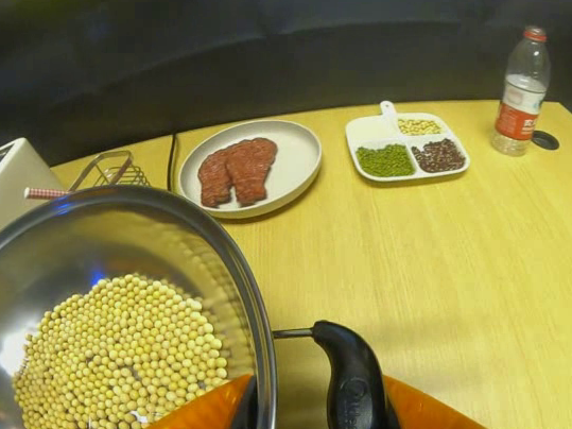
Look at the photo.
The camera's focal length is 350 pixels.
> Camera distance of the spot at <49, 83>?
46.5 cm.
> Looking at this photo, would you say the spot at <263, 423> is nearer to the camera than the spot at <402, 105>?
yes
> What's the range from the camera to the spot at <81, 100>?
I'd estimate 50.9 cm.
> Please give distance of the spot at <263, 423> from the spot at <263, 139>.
Just about 45.8 cm.
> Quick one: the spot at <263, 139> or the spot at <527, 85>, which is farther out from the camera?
It's the spot at <263, 139>.
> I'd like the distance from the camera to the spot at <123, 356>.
Around 18.4 cm.
